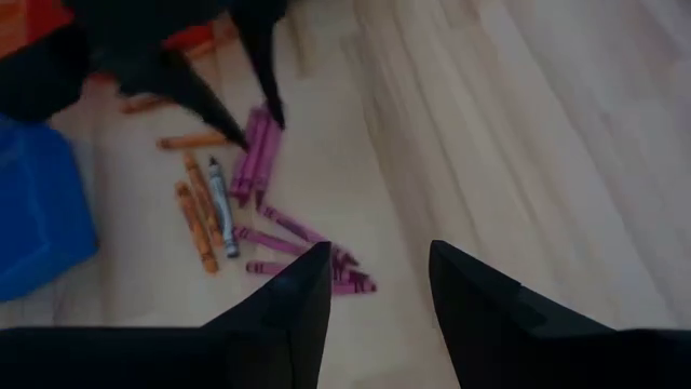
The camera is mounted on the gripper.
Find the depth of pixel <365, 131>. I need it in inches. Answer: 11.1 in.
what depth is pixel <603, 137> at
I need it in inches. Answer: 9.8 in.
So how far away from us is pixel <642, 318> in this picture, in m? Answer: 0.216 m.
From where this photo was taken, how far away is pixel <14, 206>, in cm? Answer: 31.9 cm.
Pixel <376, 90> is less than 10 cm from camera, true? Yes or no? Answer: No.
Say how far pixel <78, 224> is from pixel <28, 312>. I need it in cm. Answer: 9.0 cm.
